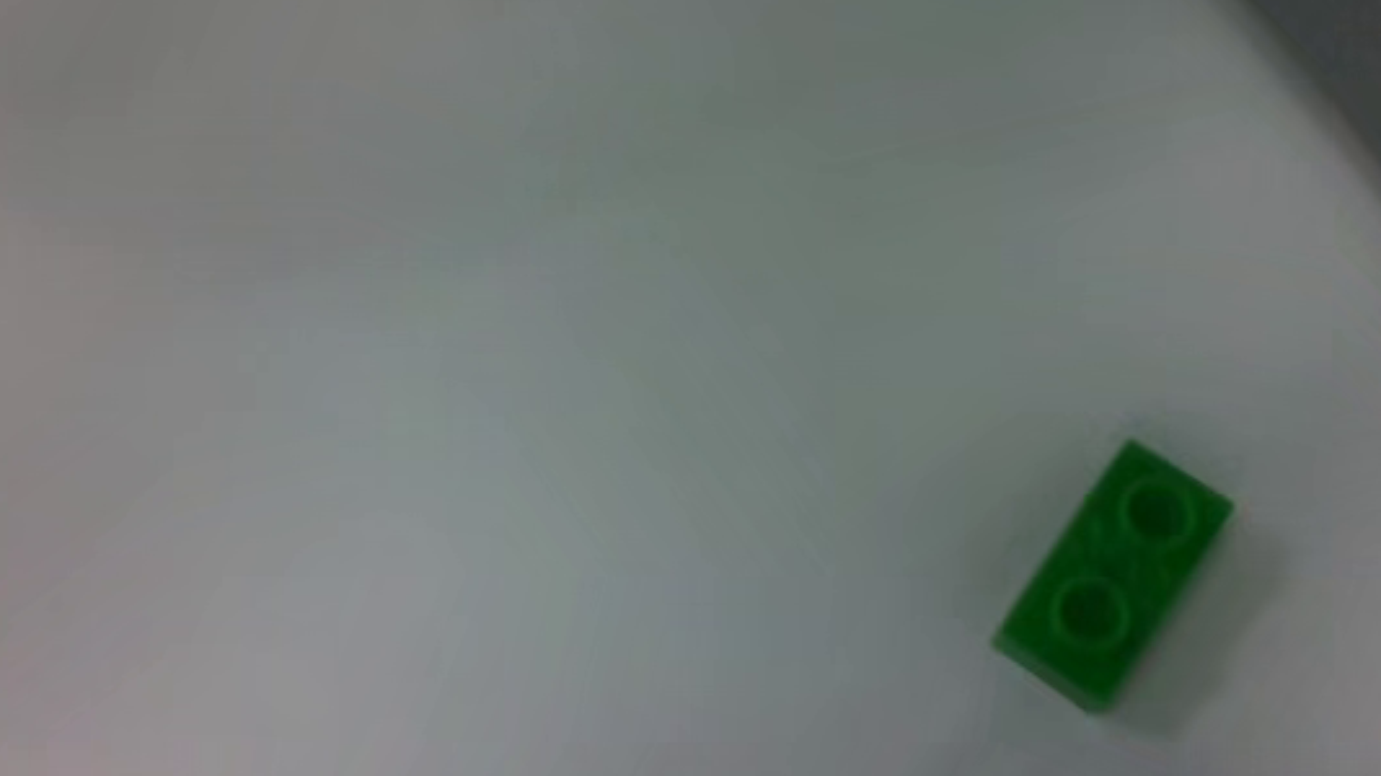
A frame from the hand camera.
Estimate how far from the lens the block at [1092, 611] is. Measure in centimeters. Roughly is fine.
About 20 centimeters.
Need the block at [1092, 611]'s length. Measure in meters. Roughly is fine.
About 0.03 meters.
